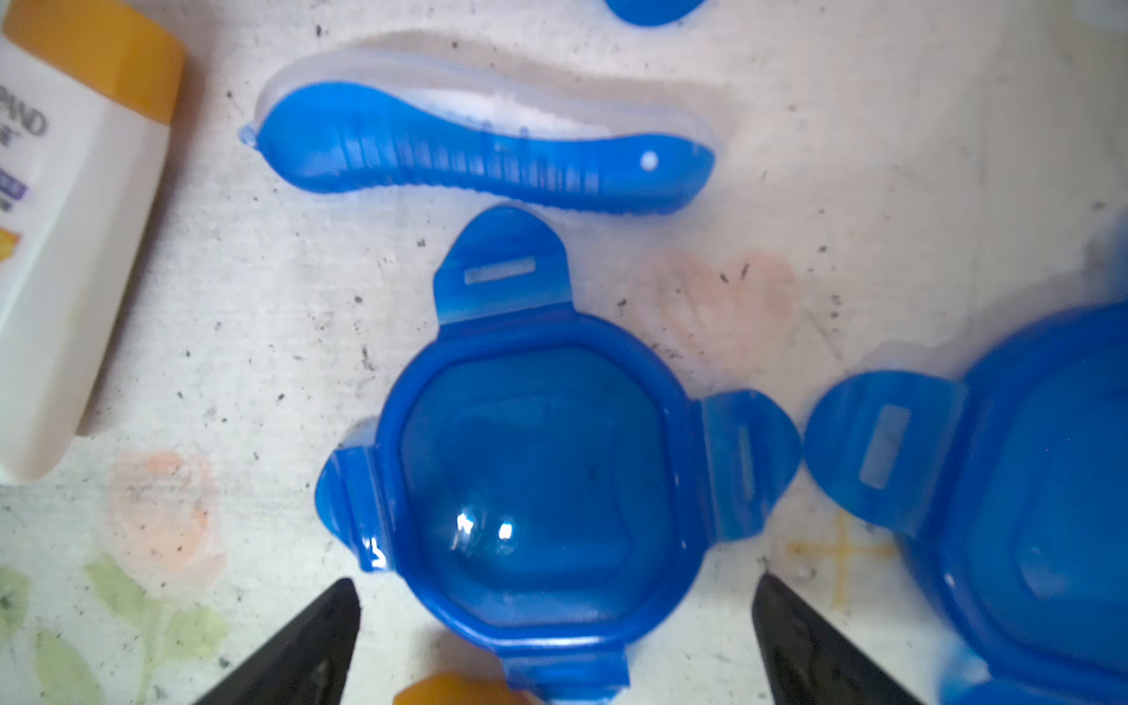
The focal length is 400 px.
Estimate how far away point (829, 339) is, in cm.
9.7
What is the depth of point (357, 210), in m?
0.11
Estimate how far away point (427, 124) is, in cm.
9.2
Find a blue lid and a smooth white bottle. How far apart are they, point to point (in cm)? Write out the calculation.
Blue lid: at (542, 483), depth ≈ 10.4 cm
Smooth white bottle: at (91, 62), depth ≈ 9.0 cm
Offset in the image plane ≈ 13.9 cm
Depth offset = 10.4 - 9.0 = 1.4 cm
Total distance = √(offset in the image plane² + depth offset²) = √(13.9² + 1.4²) = 14.0 cm
